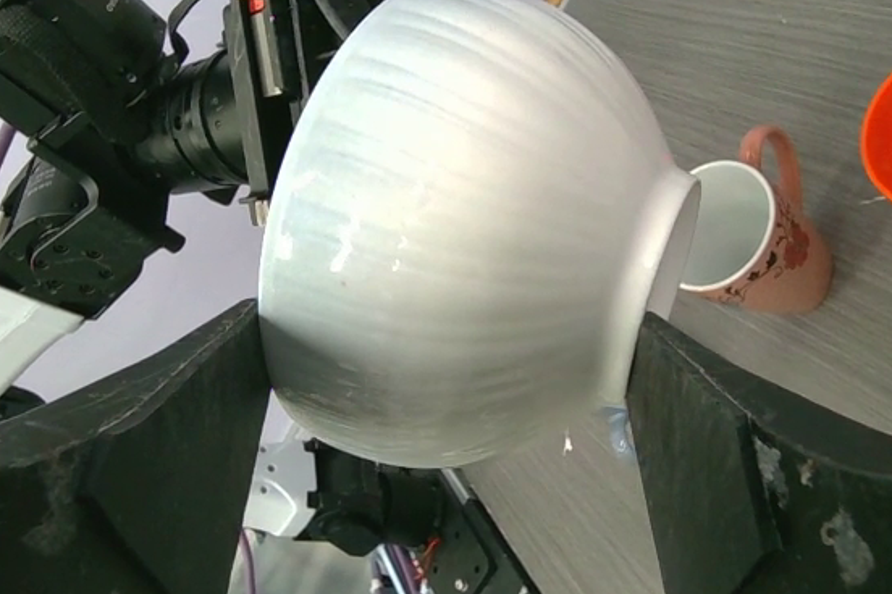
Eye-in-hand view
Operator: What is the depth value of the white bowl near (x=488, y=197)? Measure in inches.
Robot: 4.8 inches
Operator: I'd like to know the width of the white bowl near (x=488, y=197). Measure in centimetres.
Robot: 8.0 centimetres
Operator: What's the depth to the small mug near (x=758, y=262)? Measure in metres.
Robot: 0.378 metres
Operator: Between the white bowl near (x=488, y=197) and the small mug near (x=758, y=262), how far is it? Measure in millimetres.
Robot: 301 millimetres
